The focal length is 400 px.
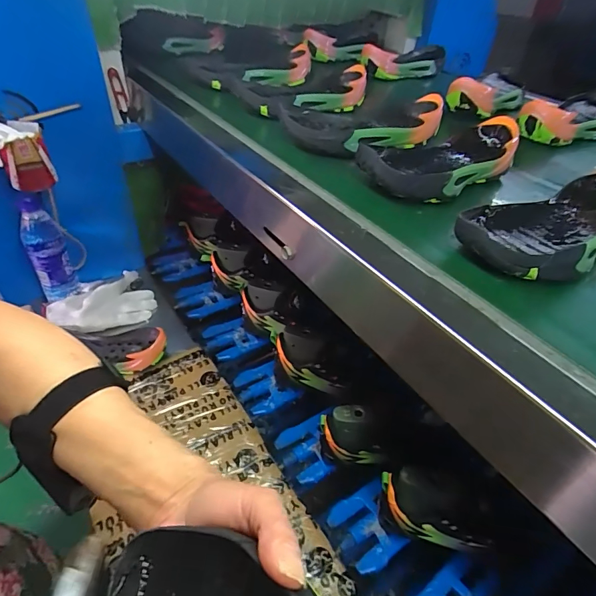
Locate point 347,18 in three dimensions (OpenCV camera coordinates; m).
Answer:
(0.110, -0.617, 0.889)

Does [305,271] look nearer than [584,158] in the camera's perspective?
Yes

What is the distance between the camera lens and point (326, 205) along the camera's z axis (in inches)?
16.14

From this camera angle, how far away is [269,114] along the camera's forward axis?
0.591 meters

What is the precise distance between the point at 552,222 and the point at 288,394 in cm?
49.4

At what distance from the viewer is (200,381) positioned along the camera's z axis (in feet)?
2.272

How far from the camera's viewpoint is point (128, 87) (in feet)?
2.362

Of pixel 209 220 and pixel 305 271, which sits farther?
pixel 209 220

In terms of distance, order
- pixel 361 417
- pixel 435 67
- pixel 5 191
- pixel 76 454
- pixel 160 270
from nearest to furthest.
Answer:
pixel 76 454, pixel 361 417, pixel 5 191, pixel 435 67, pixel 160 270

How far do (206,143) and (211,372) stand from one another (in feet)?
1.233

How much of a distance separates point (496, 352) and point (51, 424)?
1.007 ft

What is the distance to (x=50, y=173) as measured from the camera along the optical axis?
0.644m

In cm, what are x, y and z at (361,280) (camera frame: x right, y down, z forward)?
(5.6, -1.5, 35.4)

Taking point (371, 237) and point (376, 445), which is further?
point (376, 445)

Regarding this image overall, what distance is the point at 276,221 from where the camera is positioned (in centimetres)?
44.3

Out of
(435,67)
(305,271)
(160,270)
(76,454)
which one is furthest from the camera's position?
(160,270)

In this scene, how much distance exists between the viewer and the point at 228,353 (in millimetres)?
786

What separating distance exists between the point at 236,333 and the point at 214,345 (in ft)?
0.163

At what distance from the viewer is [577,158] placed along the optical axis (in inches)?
22.84

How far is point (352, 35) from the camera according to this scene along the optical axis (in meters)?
0.945

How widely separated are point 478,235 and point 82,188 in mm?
723

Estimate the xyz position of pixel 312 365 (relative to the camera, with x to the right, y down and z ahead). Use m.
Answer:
(0.024, 0.113, 0.675)

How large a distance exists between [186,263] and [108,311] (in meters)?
0.250
